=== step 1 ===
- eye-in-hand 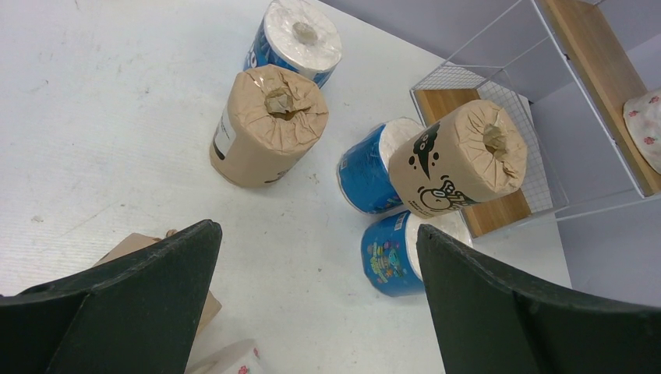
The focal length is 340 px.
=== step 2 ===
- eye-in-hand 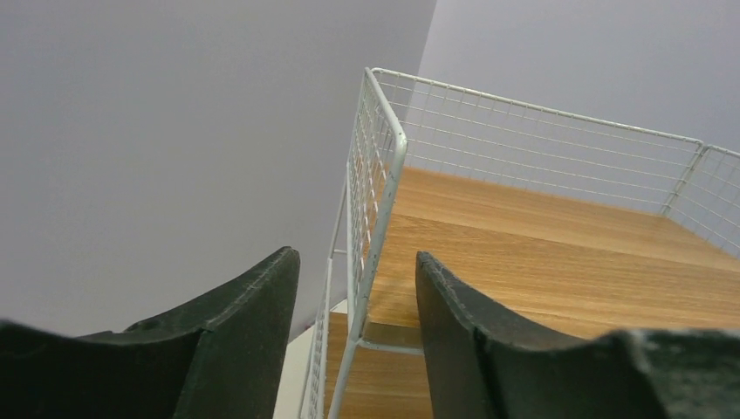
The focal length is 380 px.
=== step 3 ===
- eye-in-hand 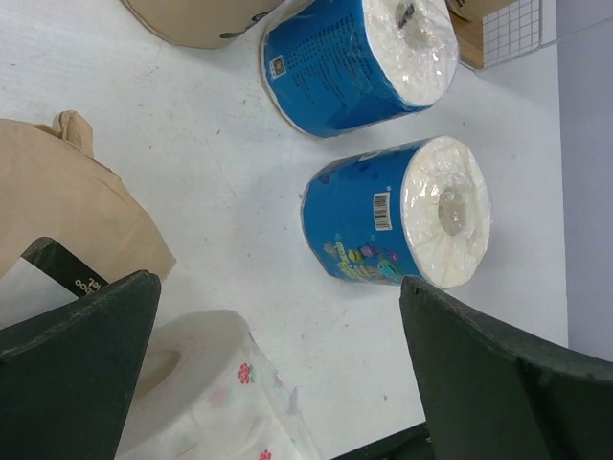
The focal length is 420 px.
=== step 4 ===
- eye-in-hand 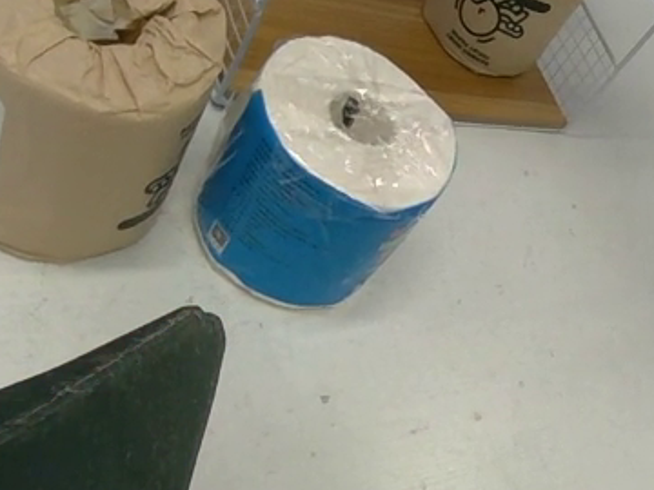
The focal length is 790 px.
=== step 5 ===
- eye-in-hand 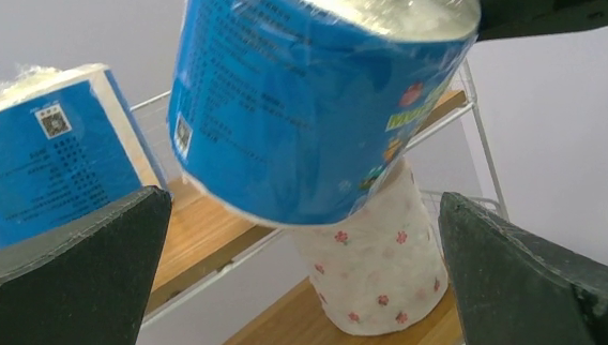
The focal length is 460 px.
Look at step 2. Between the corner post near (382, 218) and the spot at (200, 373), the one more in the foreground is the spot at (200, 373).
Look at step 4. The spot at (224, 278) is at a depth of 44.1 cm.
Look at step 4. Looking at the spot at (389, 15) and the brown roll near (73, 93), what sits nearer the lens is the brown roll near (73, 93).
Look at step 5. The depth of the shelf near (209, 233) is 25.3 cm.
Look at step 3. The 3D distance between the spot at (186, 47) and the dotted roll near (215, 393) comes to 22.8 cm.
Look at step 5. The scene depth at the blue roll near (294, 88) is 14.9 cm.
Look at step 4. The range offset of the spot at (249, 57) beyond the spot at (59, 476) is 42.3 cm.
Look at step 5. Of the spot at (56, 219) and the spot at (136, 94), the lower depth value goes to the spot at (56, 219).
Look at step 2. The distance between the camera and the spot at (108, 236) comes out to 32.8 cm.
